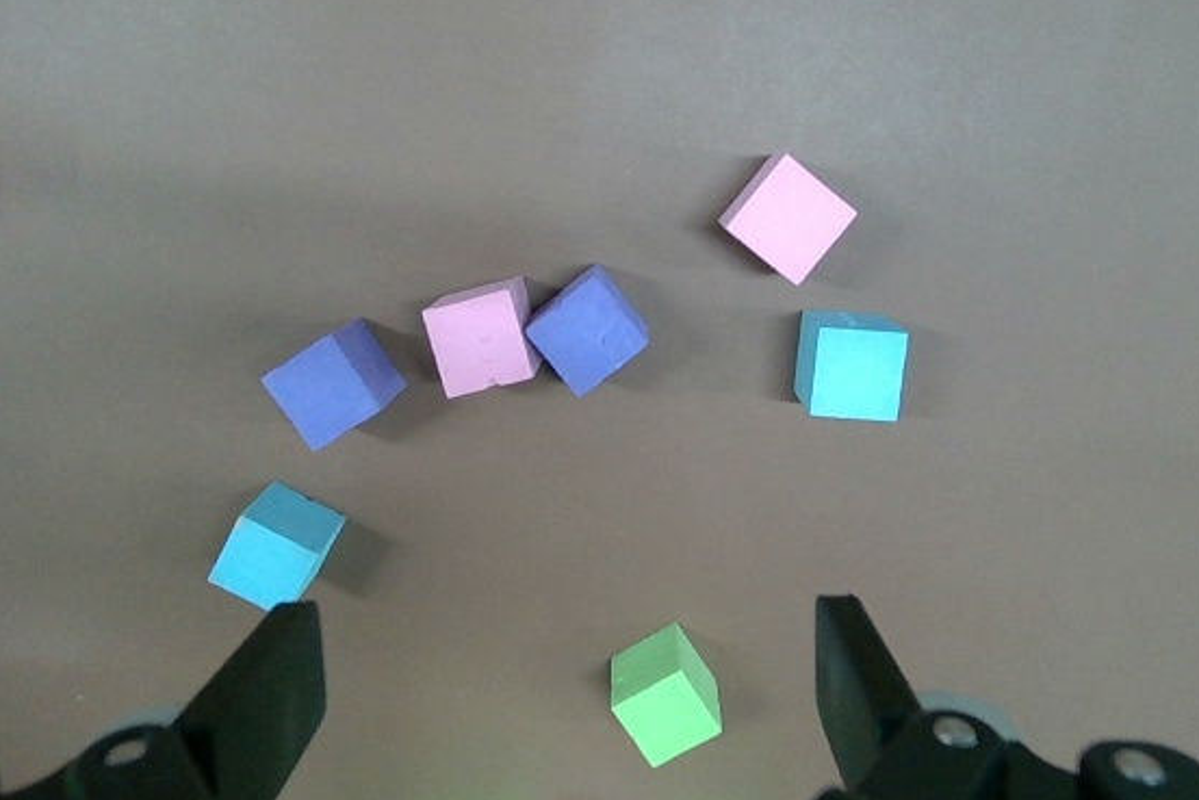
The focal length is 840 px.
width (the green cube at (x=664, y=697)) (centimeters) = 8.1
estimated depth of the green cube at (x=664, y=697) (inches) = 23.6
